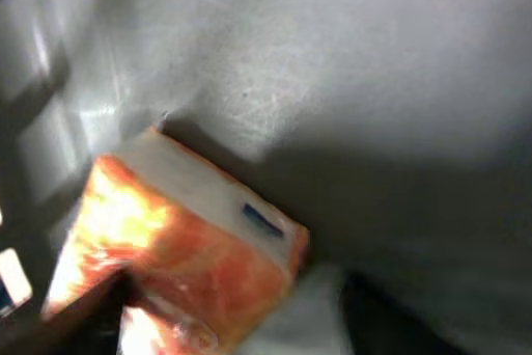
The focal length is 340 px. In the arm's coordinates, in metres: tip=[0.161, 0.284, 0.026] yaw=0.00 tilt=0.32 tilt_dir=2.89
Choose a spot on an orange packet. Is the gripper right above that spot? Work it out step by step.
Orange packet: at (180, 252)
Where the gripper would land: (230, 287)
Offset right in the image: about -0.009 m
Offset up in the image: about 0.019 m
Image right, in the arm's axes = (cos(yaw), sin(yaw)) = (cos(0.00), sin(0.00)) = (1.000, 0.000)
Image up, in the arm's axes = (-sin(yaw), cos(yaw)) = (0.000, 1.000)
Move = offset right * image right + offset up * image up = -0.009 * (1.000, 0.000) + 0.019 * (0.000, 1.000) = (-0.009, 0.019) m
New position = tip + move = (0.161, 0.284) + (-0.009, 0.019) = (0.152, 0.303) m
Length of the move = sqrt((-0.009)^2 + 0.019^2) = 0.021 m
Lined up (within 0.02 m)? 0.021 >= 0.02, so no
